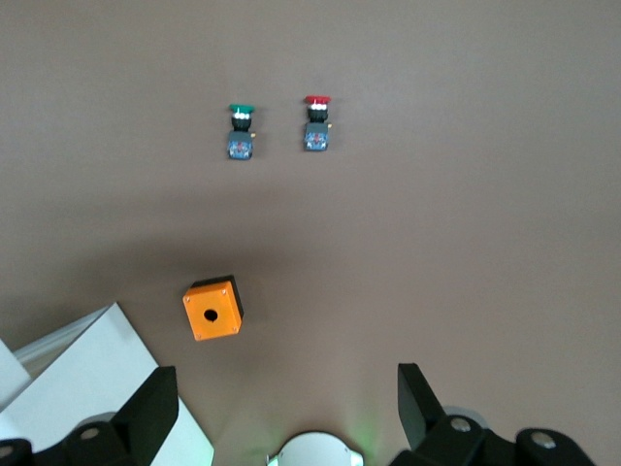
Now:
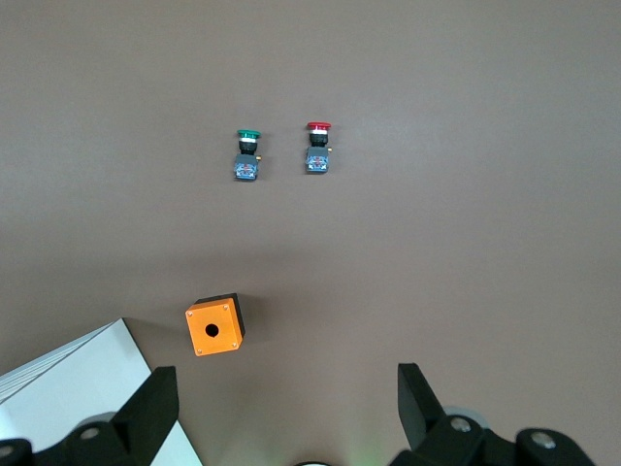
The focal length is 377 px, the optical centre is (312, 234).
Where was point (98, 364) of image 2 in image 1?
[96, 354]
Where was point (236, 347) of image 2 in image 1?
[235, 330]
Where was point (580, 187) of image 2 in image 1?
[587, 164]
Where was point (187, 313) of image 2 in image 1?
[185, 298]
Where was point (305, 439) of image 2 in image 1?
[305, 411]
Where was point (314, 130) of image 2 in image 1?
[313, 105]
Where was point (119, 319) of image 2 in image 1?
[114, 304]
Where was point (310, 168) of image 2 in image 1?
[309, 146]
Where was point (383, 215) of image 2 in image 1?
[385, 194]
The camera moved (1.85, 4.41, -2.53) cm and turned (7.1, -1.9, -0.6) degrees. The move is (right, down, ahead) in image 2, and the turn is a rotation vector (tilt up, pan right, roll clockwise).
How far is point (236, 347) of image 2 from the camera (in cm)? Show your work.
In image 1: (235, 330)
Lens distortion: small
Corrected for the turn = (235, 330) rotated by (-7.1, 1.9, 0.6) degrees = (244, 380)
Disparity in y = 380 - 347 = 33 px
Pixels from centre = 380 - 234 = 146 px
Depth = (focal length × move down - pixels from centre × move ahead) / disparity = (377 × 4.41 - 146 × (-2.53)) / 33 = (1662.57 - (-369.38)) / 33 = 2031.95 / 33 = 61.6 cm
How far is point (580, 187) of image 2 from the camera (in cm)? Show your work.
In image 1: (587, 164)
Lens distortion: small
Corrected for the turn = (587, 164) rotated by (-7.1, 1.9, 0.6) degrees = (603, 213)
Disparity in y = 213 - 187 = 26 px
Pixels from centre = 213 - 234 = -21 px
Depth = (focal length × move down - pixels from centre × move ahead) / disparity = (377 × 4.41 - (-21) × (-2.53)) / 26 = (1662.57 - 53.13) / 26 = 1609.44 / 26 = 61.9 cm
